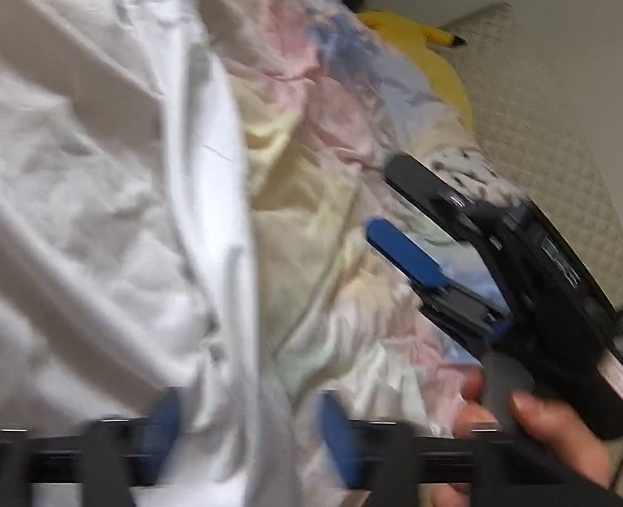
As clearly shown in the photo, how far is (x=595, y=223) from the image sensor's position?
1.209 m

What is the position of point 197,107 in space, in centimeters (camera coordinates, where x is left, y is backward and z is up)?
(7.0, -27.4, 9.3)

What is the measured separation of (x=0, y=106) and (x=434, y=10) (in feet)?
5.257

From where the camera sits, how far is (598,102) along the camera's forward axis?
1209mm

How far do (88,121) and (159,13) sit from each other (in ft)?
0.437

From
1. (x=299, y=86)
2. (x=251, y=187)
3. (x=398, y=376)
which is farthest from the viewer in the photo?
(x=299, y=86)

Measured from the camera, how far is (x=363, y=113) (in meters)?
0.695

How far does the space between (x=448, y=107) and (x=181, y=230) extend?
826 millimetres

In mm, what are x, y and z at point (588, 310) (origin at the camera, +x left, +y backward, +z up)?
(-126, -179, -22)

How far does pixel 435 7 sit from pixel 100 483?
169.8cm

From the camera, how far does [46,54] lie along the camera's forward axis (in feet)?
0.572

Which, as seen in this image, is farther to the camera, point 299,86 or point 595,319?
point 299,86

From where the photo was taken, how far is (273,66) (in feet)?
1.596

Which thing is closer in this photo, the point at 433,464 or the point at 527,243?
the point at 433,464

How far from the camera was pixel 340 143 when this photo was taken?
577 millimetres

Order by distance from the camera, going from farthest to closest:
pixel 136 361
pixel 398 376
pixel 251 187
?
pixel 398 376 > pixel 251 187 > pixel 136 361

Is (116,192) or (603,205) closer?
(116,192)

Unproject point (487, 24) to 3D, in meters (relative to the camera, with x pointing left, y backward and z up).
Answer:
(-0.587, -1.286, 0.740)

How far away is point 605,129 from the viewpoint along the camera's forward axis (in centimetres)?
120.7

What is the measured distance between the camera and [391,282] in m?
0.522

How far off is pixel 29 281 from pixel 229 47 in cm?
35.9

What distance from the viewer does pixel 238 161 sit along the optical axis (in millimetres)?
272

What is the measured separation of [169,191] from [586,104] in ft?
4.787
